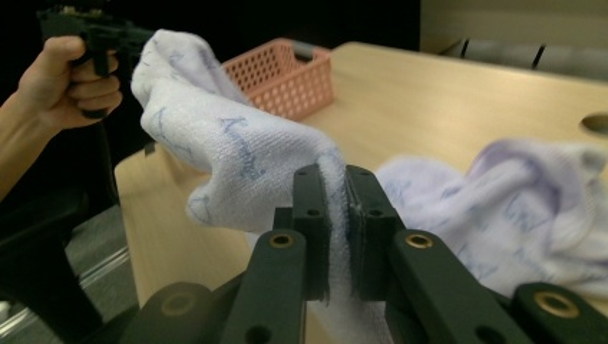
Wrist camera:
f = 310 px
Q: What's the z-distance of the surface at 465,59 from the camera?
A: Around 184.9 cm.
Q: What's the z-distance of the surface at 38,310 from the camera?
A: Estimated at 49.1 cm.
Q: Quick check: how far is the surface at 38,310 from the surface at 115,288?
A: 88.8 cm
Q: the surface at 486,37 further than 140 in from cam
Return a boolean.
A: false
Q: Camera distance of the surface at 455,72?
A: I'd estimate 52.1 cm.
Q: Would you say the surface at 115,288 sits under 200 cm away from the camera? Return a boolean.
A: true
